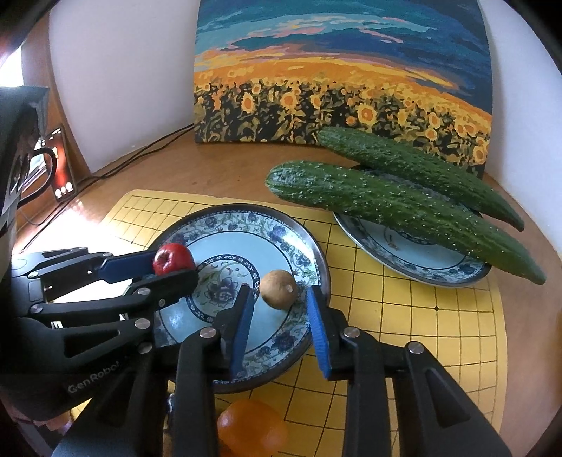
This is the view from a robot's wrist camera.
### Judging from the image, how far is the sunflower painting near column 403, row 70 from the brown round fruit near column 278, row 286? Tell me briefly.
Around 31.5 cm.

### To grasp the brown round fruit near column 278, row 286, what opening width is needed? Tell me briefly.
Around 2.3 cm, I'd say.

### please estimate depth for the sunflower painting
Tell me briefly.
Roughly 19.5 cm from the viewpoint.

